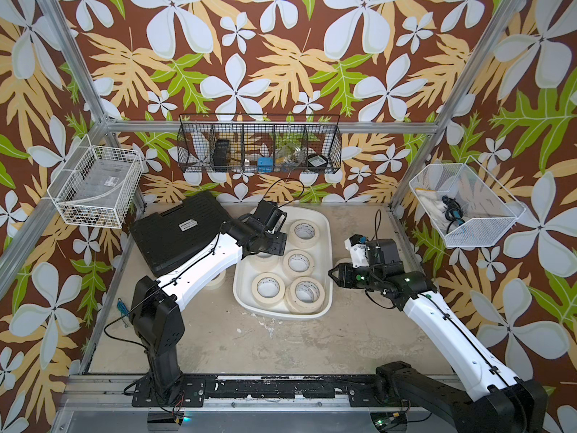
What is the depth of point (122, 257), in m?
1.110
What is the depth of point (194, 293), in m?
0.509
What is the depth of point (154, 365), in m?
0.564
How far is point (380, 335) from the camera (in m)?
0.867
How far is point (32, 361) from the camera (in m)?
0.644
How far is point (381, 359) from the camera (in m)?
0.814
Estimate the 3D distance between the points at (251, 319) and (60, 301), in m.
0.568
